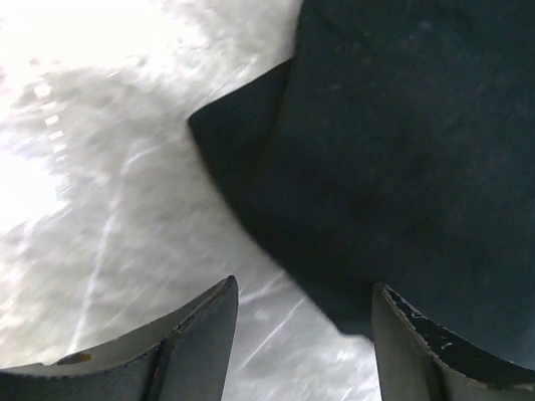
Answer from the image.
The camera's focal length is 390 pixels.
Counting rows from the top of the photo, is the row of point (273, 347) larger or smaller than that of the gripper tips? larger
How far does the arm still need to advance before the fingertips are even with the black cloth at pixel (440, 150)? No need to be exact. 7 cm
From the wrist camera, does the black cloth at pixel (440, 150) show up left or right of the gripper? right
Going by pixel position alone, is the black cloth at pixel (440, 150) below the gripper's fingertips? no
